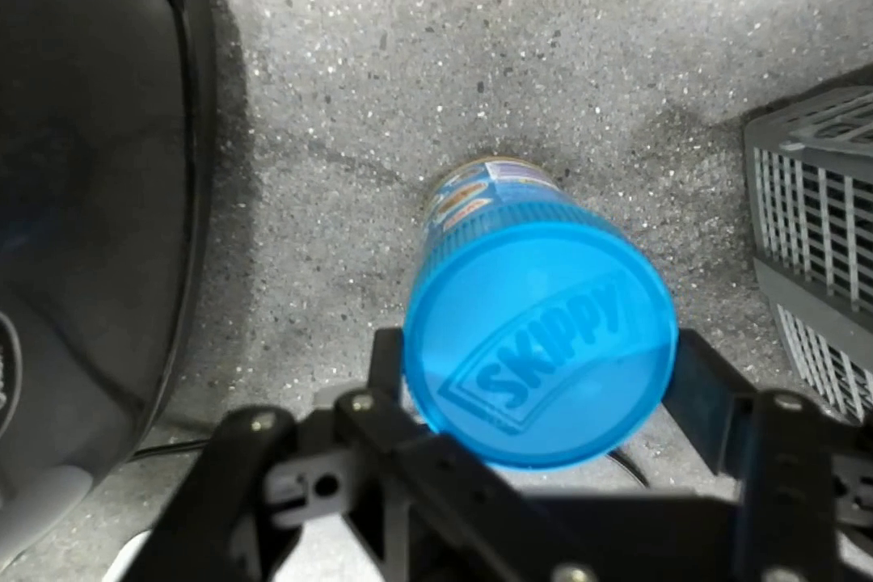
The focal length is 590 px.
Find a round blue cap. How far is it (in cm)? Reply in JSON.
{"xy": [541, 332], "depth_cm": 16.1}
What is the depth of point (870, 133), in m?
0.20
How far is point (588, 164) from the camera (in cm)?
27.7
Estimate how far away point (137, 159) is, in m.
0.21
